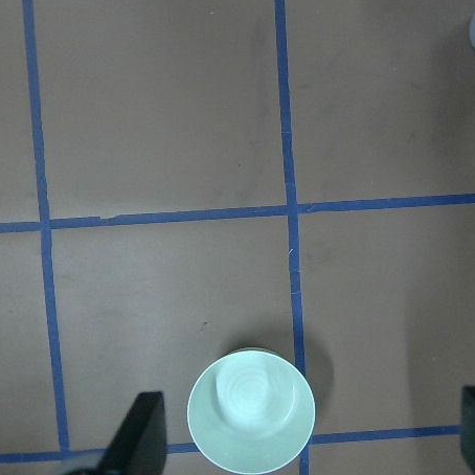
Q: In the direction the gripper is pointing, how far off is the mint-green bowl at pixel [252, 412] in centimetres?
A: 32
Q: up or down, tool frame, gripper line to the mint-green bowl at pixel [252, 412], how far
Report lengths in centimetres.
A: down by 17
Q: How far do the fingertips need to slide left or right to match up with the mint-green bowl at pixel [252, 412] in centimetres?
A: left by 4
